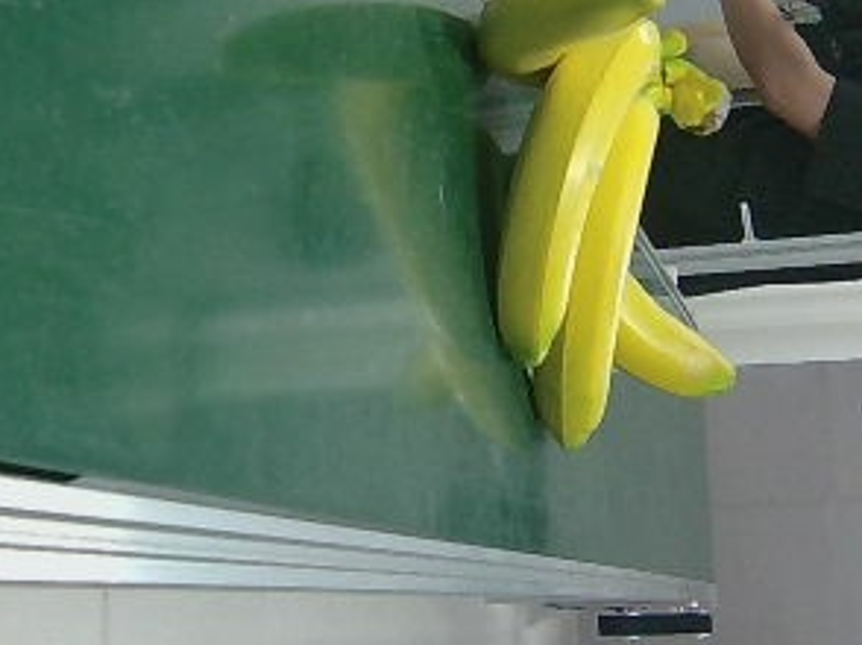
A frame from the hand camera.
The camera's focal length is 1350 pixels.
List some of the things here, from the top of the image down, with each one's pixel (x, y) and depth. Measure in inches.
1. yellow banana bunch: [567, 142], 23.2 in
2. yellow banana bunch: [573, 385], 25.8 in

